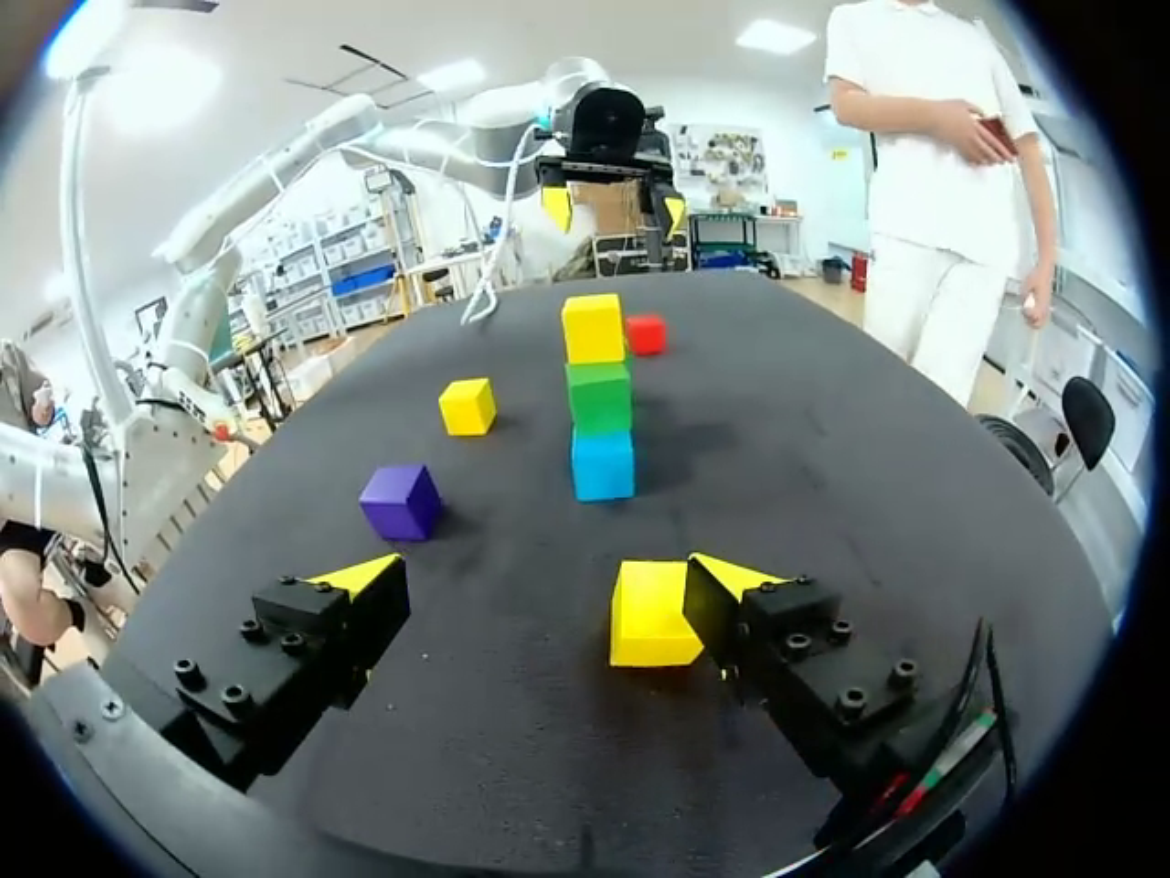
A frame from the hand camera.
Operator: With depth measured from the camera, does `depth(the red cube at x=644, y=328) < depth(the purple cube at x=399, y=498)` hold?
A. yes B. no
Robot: B. no
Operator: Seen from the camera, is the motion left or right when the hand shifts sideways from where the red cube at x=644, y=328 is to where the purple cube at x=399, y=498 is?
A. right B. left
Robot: B. left
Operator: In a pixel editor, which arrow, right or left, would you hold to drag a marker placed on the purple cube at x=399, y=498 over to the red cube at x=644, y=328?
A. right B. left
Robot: A. right
